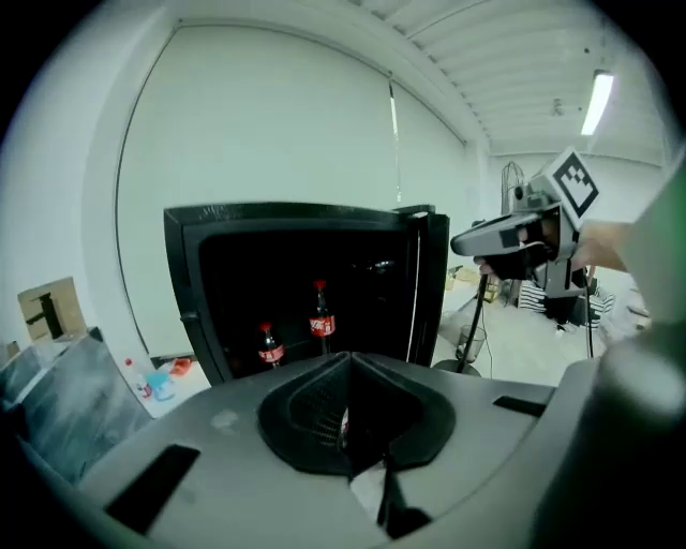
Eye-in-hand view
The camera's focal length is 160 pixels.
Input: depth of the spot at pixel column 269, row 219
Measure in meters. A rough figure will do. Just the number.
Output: 0.16
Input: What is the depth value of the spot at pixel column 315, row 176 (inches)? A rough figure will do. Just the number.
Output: 32
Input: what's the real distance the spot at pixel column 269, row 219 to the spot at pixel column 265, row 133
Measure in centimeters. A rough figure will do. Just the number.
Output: 84
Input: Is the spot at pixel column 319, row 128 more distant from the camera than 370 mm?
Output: yes
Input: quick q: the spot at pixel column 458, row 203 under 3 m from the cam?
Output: yes
